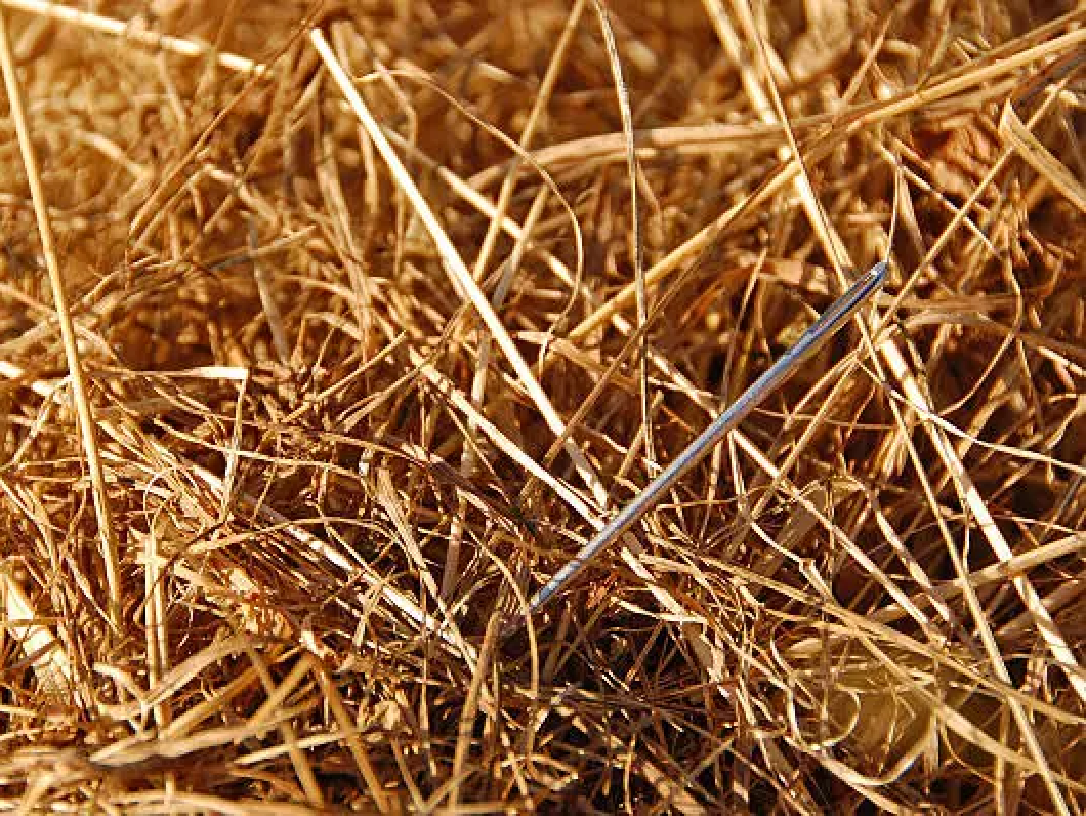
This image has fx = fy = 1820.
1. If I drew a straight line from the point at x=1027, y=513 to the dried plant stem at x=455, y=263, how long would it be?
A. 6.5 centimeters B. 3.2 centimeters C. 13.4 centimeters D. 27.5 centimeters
A. 6.5 centimeters
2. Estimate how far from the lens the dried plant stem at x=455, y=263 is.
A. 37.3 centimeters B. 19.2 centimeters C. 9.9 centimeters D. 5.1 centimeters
B. 19.2 centimeters
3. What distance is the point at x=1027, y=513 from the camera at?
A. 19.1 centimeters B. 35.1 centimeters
A. 19.1 centimeters
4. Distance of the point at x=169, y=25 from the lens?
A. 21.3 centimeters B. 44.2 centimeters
A. 21.3 centimeters
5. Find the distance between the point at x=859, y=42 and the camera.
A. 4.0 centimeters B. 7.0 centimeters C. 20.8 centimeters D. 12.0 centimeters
C. 20.8 centimeters
